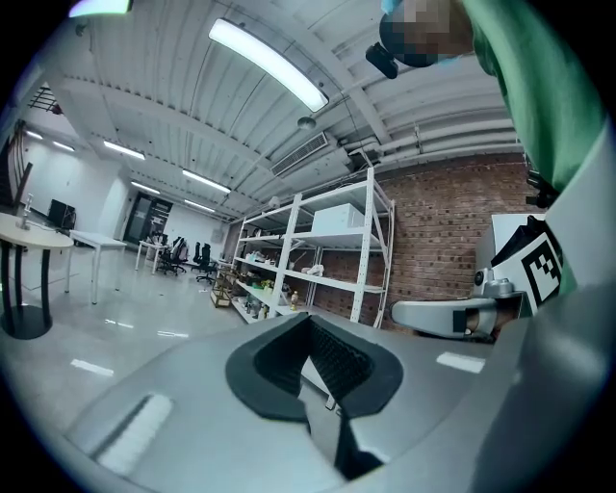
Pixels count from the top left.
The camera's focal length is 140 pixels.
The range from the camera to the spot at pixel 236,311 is 2451 mm.
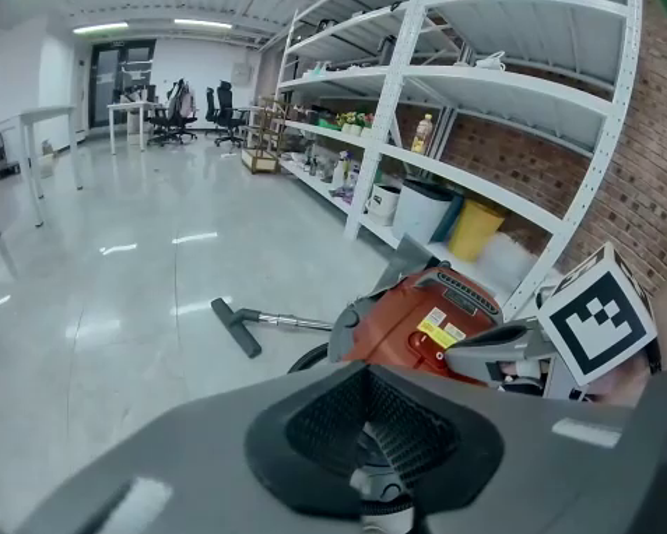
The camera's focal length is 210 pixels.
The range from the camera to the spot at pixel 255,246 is 1085 mm.
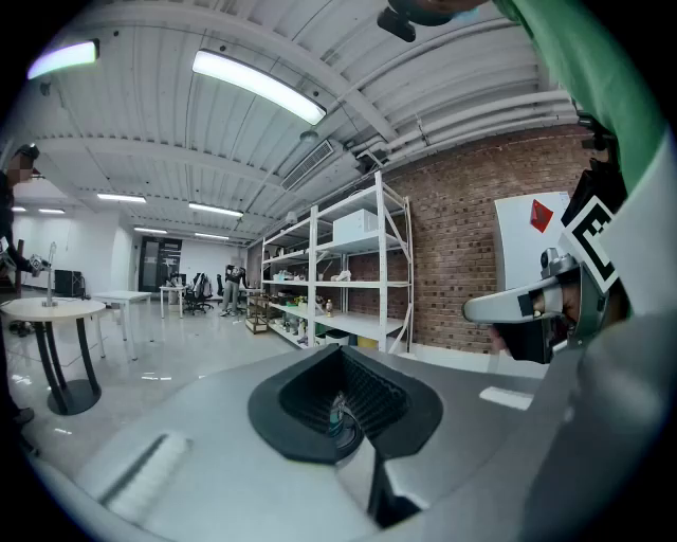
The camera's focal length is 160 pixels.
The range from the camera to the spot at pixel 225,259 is 5745 mm.
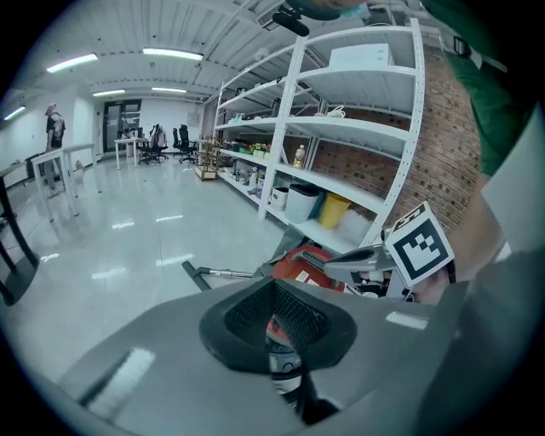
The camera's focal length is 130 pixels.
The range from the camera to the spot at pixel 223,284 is 652 mm.
